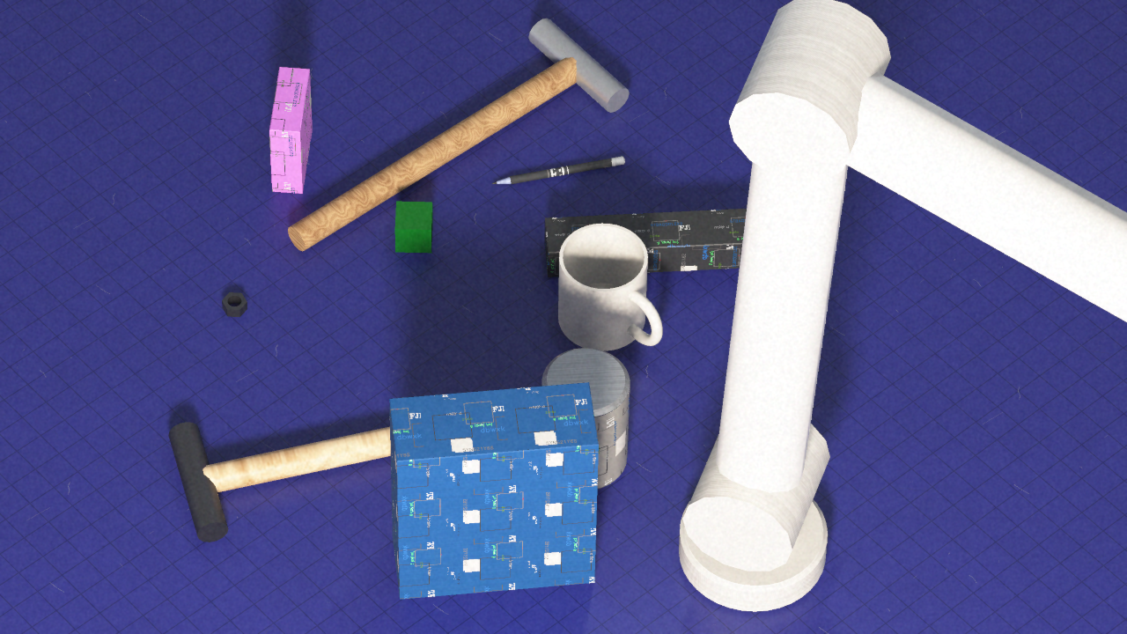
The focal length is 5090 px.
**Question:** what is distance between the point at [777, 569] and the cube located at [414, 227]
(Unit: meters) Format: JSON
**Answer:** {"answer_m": 0.48}

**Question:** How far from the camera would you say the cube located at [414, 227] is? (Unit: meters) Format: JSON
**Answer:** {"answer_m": 4.47}

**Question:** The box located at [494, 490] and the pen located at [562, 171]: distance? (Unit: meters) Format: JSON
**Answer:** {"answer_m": 0.48}

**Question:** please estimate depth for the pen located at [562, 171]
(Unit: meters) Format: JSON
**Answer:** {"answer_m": 4.55}

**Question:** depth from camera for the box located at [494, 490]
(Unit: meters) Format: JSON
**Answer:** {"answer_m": 4.15}

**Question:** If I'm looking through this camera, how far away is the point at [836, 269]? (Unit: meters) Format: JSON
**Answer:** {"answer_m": 4.49}

